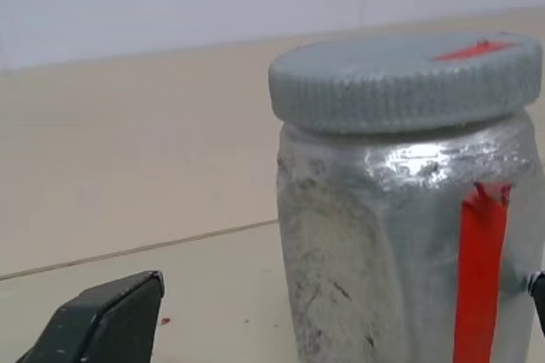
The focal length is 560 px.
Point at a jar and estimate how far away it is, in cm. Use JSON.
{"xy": [410, 175], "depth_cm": 8.5}
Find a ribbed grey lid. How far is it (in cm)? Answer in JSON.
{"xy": [400, 82], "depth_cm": 8.1}
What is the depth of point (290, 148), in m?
0.097
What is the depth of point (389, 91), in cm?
8.2
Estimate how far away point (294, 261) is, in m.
0.110
